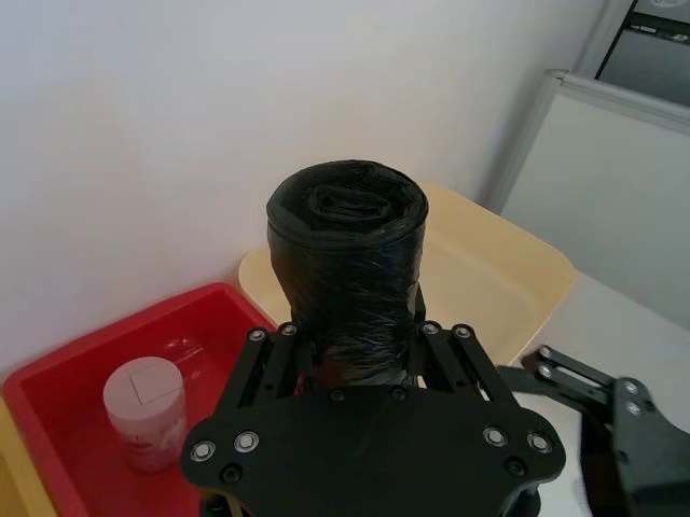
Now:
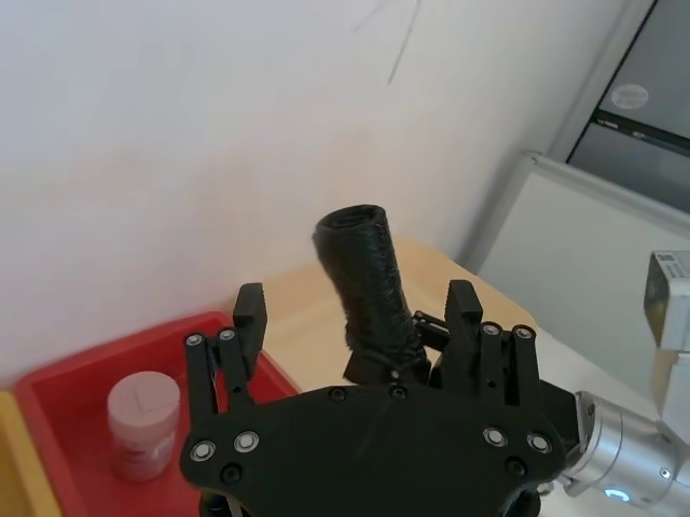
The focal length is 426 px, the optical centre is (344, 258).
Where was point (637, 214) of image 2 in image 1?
[683, 130]
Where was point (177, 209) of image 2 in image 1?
[153, 172]
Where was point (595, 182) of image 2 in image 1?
[633, 97]
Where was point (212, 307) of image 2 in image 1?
[215, 277]
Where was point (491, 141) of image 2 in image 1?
[509, 62]
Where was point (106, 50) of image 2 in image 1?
out of view
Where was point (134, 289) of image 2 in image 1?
[119, 267]
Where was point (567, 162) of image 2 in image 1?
[597, 77]
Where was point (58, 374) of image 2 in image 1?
[49, 367]
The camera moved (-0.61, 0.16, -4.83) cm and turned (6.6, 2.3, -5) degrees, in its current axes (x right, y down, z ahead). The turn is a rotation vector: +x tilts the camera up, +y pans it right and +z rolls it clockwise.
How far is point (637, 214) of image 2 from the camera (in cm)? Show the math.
Same point in image 1: (683, 130)
Lens distortion: small
Without the rotation = (683, 130) rotated by (-6.6, -2.3, 5) degrees = (656, 212)
Parallax in x = 656 - 637 = 19 px
Pixels from centre = 656 - 344 = 312 px
Depth = (focal length * move right - pixels from centre * move ahead) / parallax = (426 * (-0.61) - 312 * (-4.83)) / 19 = (-259.86 - (-1506.96)) / 19 = 1247.1 / 19 = 65.6 cm
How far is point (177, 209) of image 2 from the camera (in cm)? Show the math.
Same point in image 1: (153, 172)
Lens distortion: small
Without the rotation = (153, 172) rotated by (-6.6, -2.3, 5) degrees = (142, 204)
Parallax in x = 142 - 177 = -35 px
Pixels from centre = 142 - 344 = -202 px
Depth = (focal length * move right - pixels from centre * move ahead) / parallax = (426 * (-0.61) - (-202) * (-4.83)) / (-35) = (-259.86 - 975.66) / (-35) = -1235.52 / (-35) = 35.3 cm
